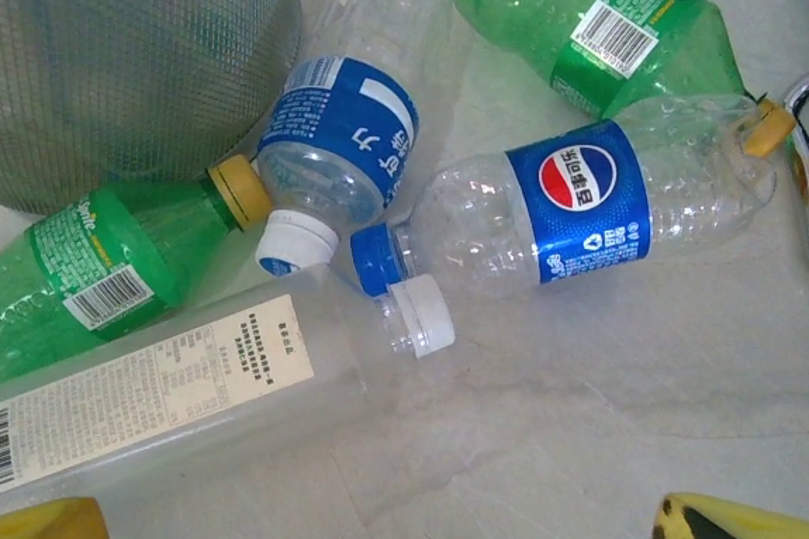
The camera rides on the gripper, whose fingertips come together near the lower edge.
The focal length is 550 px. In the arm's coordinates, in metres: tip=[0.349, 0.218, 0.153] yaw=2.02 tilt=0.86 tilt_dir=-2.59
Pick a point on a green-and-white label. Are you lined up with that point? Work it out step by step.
Green-and-white label: pixel (615, 41)
Spot straight below the gripper: (420, 537)
Error right in the picture: about 0.094 m
Error up in the picture: about 0.190 m
Picture right, in the arm's axes = (cos(yaw), sin(yaw)) = (cos(2.02), sin(2.02)) = (-0.434, 0.901)
Picture up, in the arm's axes = (-sin(yaw), cos(yaw)) = (-0.901, -0.434)
Move = error right * picture right + error up * picture up = 0.094 * (-0.434, 0.901) + 0.190 * (-0.901, -0.434) = (-0.212, 0.002) m
New position = tip + move = (0.349, 0.218) + (-0.212, 0.002) = (0.137, 0.220) m
Length of the move = sqrt((-0.212)^2 + 0.002^2) = 0.212 m
Lined up (within 0.02 m)? 0.212 >= 0.02, so no
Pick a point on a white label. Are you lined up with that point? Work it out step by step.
White label: pixel (245, 356)
Spot straight below the gripper: (420, 537)
Error right in the picture: about -0.055 m
Error up in the picture: about 0.059 m
Picture right, in the arm's axes = (cos(yaw), sin(yaw)) = (cos(2.02), sin(2.02)) = (-0.434, 0.901)
Picture up, in the arm's axes = (-sin(yaw), cos(yaw)) = (-0.901, -0.434)
Move = error right * picture right + error up * picture up = -0.055 * (-0.434, 0.901) + 0.059 * (-0.901, -0.434) = (-0.029, -0.075) m
New position = tip + move = (0.349, 0.218) + (-0.029, -0.075) = (0.320, 0.143) m
Length of the move = sqrt((-0.029)^2 + (-0.075)^2) = 0.080 m
Lined up (within 0.02 m)? 0.080 >= 0.02, so no
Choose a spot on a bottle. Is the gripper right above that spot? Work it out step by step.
Bottle: pixel (339, 140)
Spot straight below the gripper: (420, 537)
Error right in the picture: about -0.022 m
Error up in the picture: about 0.146 m
Picture right, in the arm's axes = (cos(yaw), sin(yaw)) = (cos(2.02), sin(2.02)) = (-0.434, 0.901)
Picture up, in the arm's axes = (-sin(yaw), cos(yaw)) = (-0.901, -0.434)
Move = error right * picture right + error up * picture up = -0.022 * (-0.434, 0.901) + 0.146 * (-0.901, -0.434) = (-0.122, -0.083) m
New position = tip + move = (0.349, 0.218) + (-0.122, -0.083) = (0.227, 0.135) m
Length of the move = sqrt((-0.122)^2 + (-0.083)^2) = 0.148 m
Lined up (within 0.02 m)? 0.148 >= 0.02, so no
